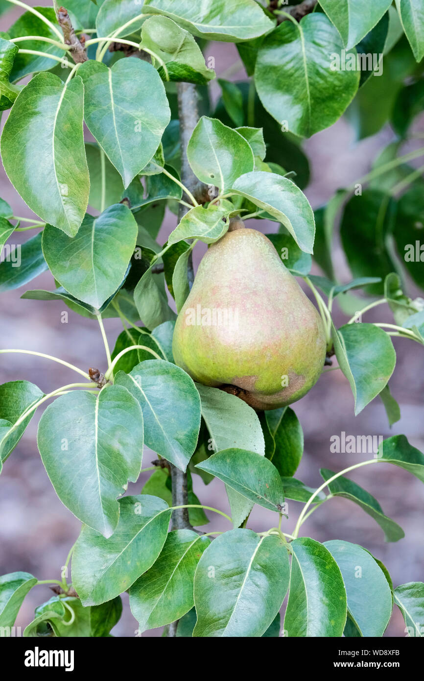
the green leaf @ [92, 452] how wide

53 millimeters

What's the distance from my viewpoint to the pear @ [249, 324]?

532 millimeters

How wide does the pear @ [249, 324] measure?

80 millimeters

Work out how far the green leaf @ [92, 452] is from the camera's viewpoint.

522 millimeters

